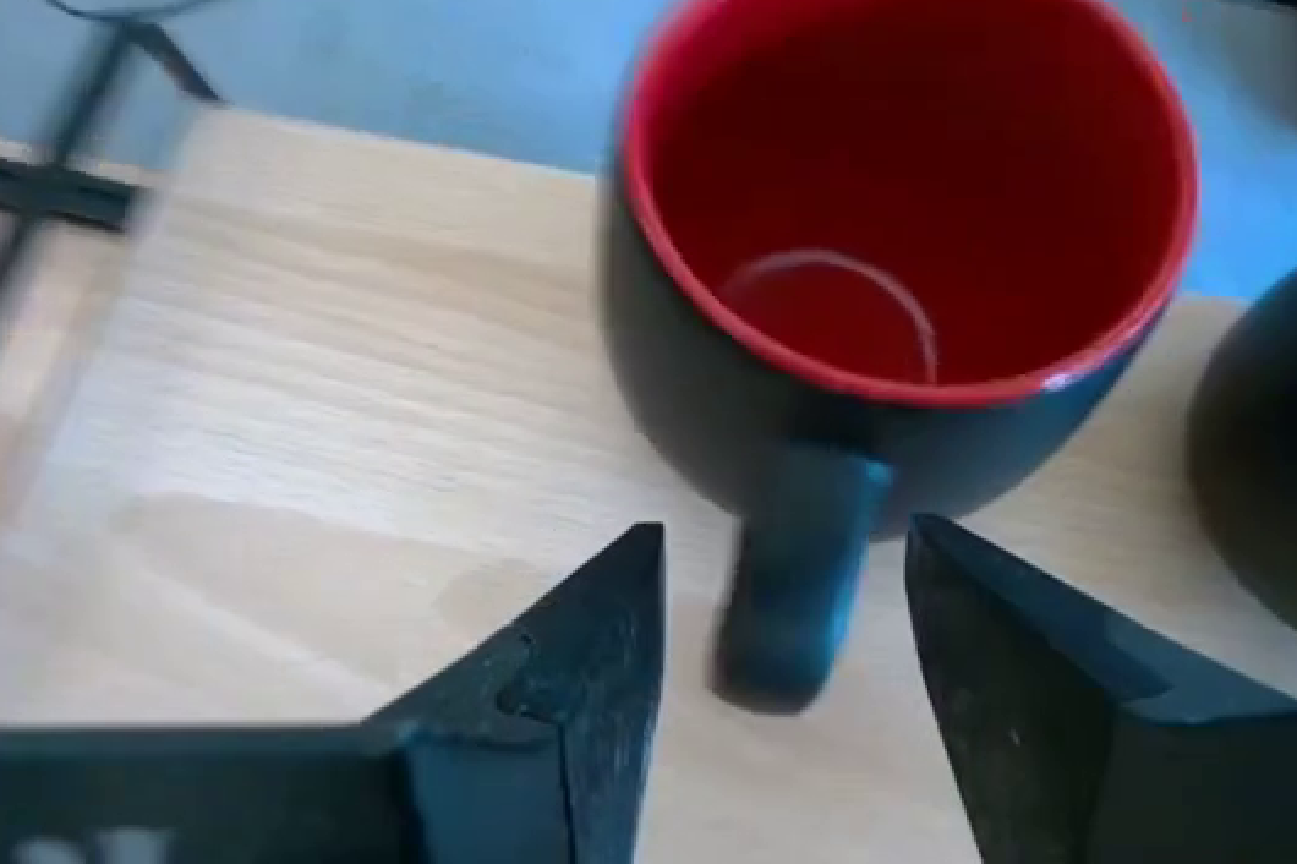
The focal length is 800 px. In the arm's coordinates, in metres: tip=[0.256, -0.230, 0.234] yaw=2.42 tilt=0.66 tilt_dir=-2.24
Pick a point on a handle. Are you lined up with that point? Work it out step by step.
Handle: at (813, 520)
Going straight down, the gripper lands at: (788, 561)
Gap right in the picture ≈ 0.004 m
Gap up in the picture ≈ 0.006 m
Picture right, in the arm's axes = (cos(yaw), sin(yaw)) = (cos(2.42), sin(2.42)) = (-0.751, 0.661)
Picture up, in the arm's axes = (-sin(yaw), cos(yaw)) = (-0.661, -0.751)
Move = gap right × picture right + gap up × picture up = 0.004 × (-0.751, 0.661) + 0.006 × (-0.661, -0.751) = (-0.007, -0.002) m
Goal = tip + move = (0.256, -0.230) + (-0.007, -0.002) = (0.249, -0.232) m
Distance to move = √((-0.007)² + (-0.002)²) = 0.007 m
Lined up (within 0.02 m)? 0.007 < 0.02, so yes
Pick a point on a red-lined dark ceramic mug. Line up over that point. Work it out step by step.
Red-lined dark ceramic mug: at (904, 192)
Going straight down, the gripper lands at: (788, 561)
Gap right in the picture ≈ 0.029 m
Gap up in the picture ≈ 0.084 m
Picture right, in the arm's axes = (cos(yaw), sin(yaw)) = (cos(2.42), sin(2.42)) = (-0.751, 0.661)
Picture up, in the arm's axes = (-sin(yaw), cos(yaw)) = (-0.661, -0.751)
Move = gap right × picture right + gap up × picture up = 0.029 × (-0.751, 0.661) + 0.084 × (-0.661, -0.751) = (-0.077, -0.044) m
Goal = tip + move = (0.256, -0.230) + (-0.077, -0.044) = (0.179, -0.274) m
Distance to move = √((-0.077)² + (-0.044)²) = 0.089 m
Lined up to begin with (within 0.02 m)? 0.089 ≥ 0.02, so no
